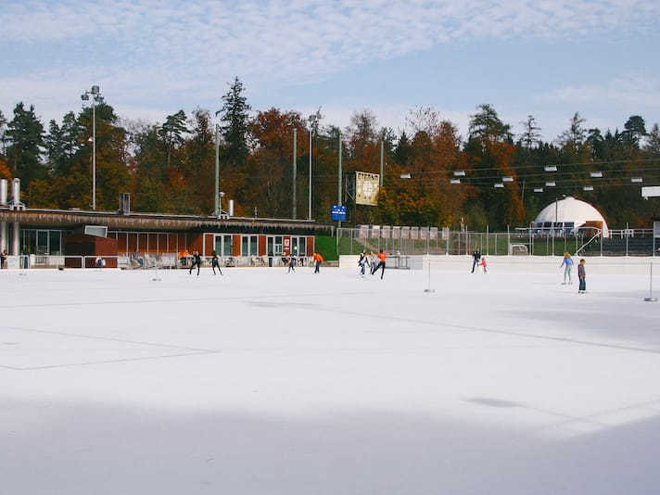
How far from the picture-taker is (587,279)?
41.3 metres

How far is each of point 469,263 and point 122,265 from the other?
959 inches

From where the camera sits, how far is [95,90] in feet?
176

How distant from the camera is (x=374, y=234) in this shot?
2601 inches

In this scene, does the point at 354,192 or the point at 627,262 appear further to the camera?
the point at 354,192

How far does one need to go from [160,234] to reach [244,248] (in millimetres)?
7048

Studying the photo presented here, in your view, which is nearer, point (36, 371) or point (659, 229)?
point (36, 371)

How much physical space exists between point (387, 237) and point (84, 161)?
3083cm

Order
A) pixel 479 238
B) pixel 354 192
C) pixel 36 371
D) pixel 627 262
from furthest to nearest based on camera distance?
1. pixel 354 192
2. pixel 479 238
3. pixel 627 262
4. pixel 36 371

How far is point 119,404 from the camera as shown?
7.58 m

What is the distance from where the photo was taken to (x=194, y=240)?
202 ft

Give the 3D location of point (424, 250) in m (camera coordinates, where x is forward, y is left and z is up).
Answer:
(60.73, -7.23, -0.25)

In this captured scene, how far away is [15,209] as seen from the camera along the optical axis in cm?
5062

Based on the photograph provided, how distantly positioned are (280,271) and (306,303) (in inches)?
1172

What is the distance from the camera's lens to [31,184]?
254 feet

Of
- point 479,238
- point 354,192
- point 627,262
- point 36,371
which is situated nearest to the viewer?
point 36,371

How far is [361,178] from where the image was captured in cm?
7292

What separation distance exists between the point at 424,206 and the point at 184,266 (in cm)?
3026

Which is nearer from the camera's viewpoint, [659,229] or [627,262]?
[627,262]

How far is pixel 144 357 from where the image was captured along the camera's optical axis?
10.7 metres

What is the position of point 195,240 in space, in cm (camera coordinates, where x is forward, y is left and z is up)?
(6164, 1057, 54)

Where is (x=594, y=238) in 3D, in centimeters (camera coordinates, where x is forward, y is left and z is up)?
(6211, -2075, 69)

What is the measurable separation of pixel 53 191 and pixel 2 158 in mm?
8529
